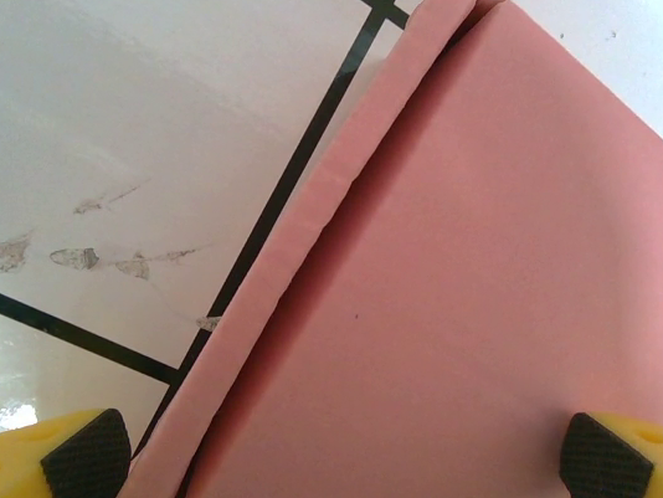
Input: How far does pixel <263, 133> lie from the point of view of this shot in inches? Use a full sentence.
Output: From the lens, pixel <263, 133> is about 4.5 inches away.
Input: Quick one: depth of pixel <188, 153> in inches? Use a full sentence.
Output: The depth at pixel <188, 153> is 4.3 inches.
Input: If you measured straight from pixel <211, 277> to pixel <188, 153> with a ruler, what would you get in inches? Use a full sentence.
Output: Between pixel <211, 277> and pixel <188, 153>, the distance is 1.1 inches.
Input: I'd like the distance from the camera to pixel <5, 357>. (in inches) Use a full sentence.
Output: The estimated depth of pixel <5, 357> from the camera is 4.1 inches.
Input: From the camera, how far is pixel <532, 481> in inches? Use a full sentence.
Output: From the viewpoint of this photo, pixel <532, 481> is 4.2 inches away.
